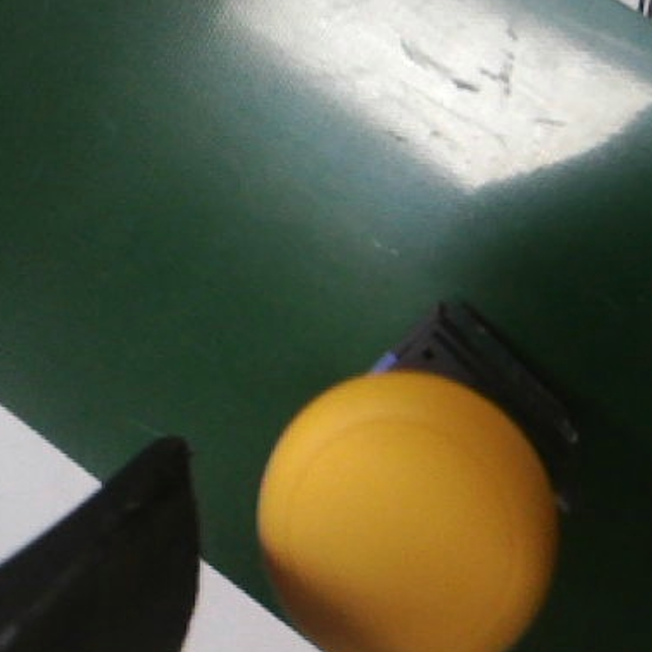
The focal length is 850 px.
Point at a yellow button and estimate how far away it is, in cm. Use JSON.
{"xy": [407, 504], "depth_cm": 10.6}
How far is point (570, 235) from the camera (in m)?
0.174
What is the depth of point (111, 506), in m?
0.093
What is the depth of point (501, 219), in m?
0.176
